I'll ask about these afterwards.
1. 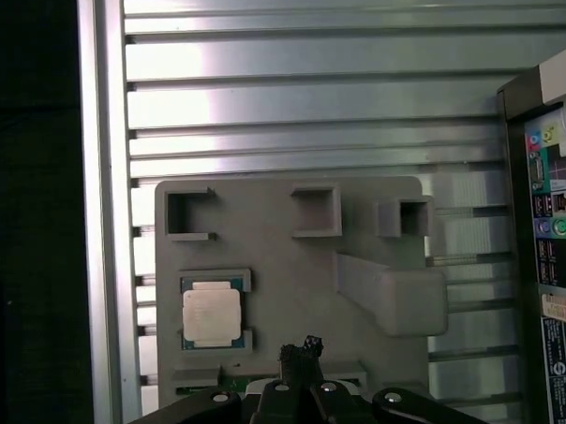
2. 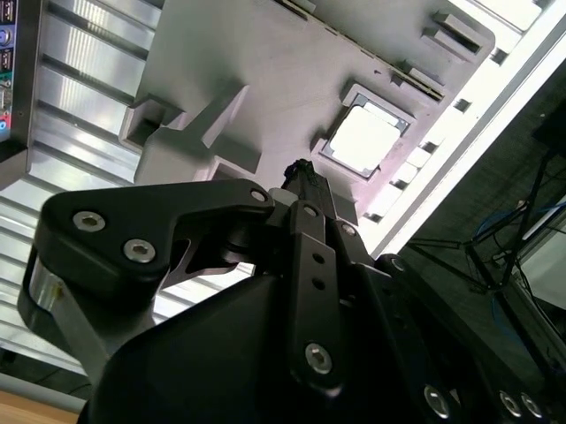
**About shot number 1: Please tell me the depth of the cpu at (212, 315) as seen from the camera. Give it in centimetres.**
27.8 centimetres

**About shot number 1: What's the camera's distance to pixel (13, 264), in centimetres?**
107.6 centimetres

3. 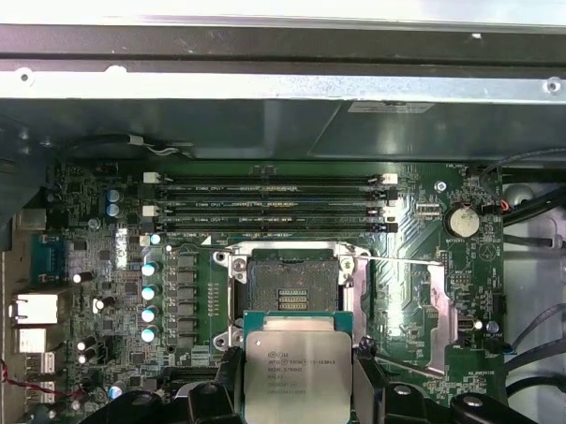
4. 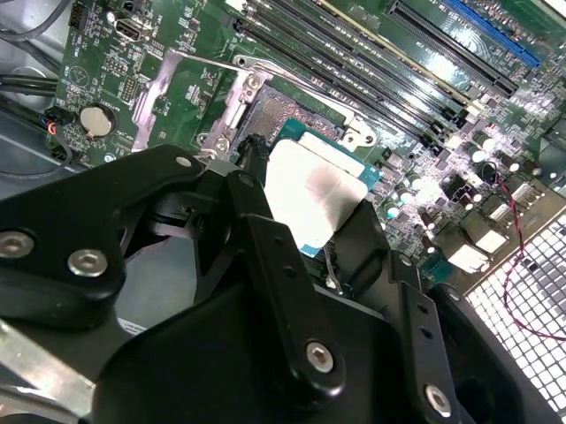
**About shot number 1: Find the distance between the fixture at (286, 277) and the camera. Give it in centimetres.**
29.8 centimetres

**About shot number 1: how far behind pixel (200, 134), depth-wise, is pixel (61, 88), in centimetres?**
80.5 centimetres

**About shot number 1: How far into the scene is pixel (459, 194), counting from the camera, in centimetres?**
31.9 centimetres

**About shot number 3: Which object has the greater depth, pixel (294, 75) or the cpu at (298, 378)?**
the cpu at (298, 378)

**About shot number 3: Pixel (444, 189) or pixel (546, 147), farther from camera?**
pixel (444, 189)

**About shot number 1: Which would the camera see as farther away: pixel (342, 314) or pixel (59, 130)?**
pixel (59, 130)

